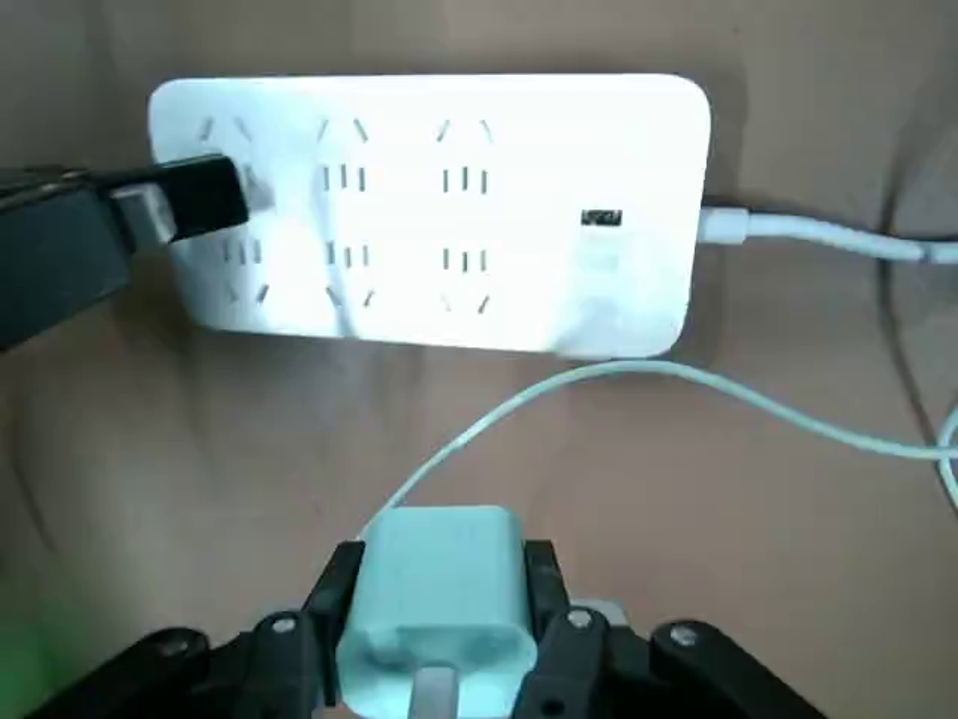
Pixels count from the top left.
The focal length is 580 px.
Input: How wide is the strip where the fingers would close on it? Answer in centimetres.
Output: 9 centimetres
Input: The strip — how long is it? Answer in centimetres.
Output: 16 centimetres
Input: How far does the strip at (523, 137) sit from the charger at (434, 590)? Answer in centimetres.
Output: 13 centimetres
